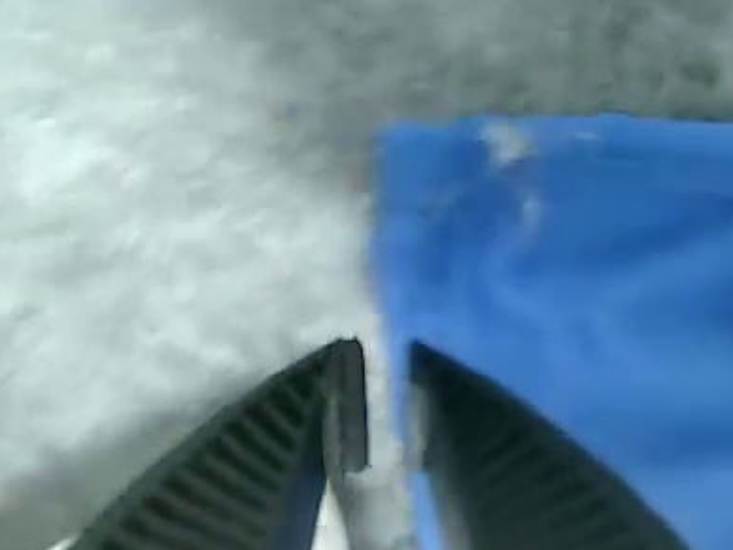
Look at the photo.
(1) how far is the point at (25,367) from the point at (541,2) in real life
Use cm.
Solution: roughly 11.1 cm
(2) Along the viewing direction, how far away is the point at (178,420) (cm)?
Solution: roughly 16.4 cm
(3) Order the point at (106,326) and the point at (357,46) by distance to the camera: which is closest?
Solution: the point at (357,46)
(4) Which sits in front relative to the camera, the point at (541,2) or the point at (25,367)?
Solution: the point at (541,2)
(5) What's the depth of the point at (68,384) in this frame (cm)?
Solution: roughly 16.2 cm
(6) Work out how far the point at (178,420) is from the point at (68,384). Use cm.
Solution: roughly 2.1 cm
(7) Say the depth of the point at (63,206). Use cm.
Solution: roughly 14.8 cm
